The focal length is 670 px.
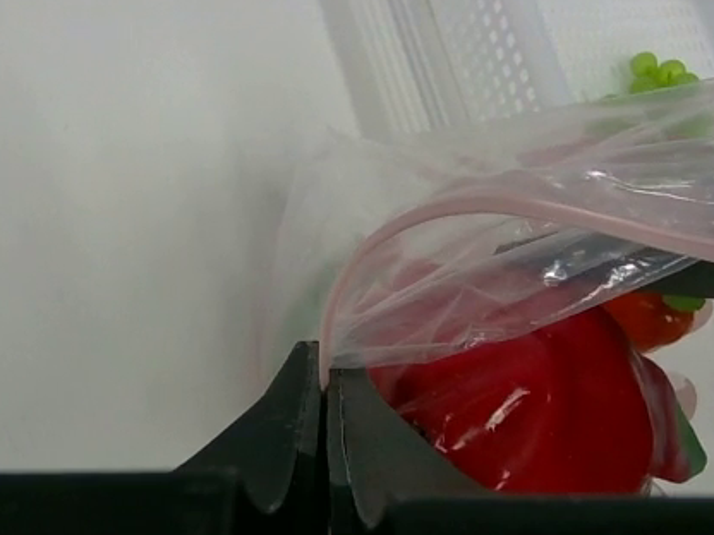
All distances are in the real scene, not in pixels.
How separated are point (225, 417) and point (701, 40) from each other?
0.49 m

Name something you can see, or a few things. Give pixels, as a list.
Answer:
- zip-top bag (620, 187)

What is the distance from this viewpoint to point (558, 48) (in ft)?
1.56

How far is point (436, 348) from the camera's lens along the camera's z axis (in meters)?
0.13

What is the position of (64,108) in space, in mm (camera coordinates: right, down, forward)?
(-141, -76, 314)

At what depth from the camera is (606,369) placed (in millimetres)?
149

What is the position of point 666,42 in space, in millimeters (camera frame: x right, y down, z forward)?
(242, -176, 536)

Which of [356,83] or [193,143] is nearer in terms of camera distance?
[193,143]

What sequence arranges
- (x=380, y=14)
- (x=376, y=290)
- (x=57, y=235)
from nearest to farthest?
(x=376, y=290) < (x=57, y=235) < (x=380, y=14)

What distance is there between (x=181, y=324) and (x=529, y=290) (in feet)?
0.68

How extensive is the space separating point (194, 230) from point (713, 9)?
48.0 centimetres

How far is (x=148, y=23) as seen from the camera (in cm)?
34.6

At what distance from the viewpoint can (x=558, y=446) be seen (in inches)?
5.38

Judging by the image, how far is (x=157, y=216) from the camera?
320mm

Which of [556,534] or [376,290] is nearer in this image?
[556,534]

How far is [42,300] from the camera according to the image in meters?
0.29

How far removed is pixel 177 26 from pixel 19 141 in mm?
106

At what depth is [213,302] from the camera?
0.32m
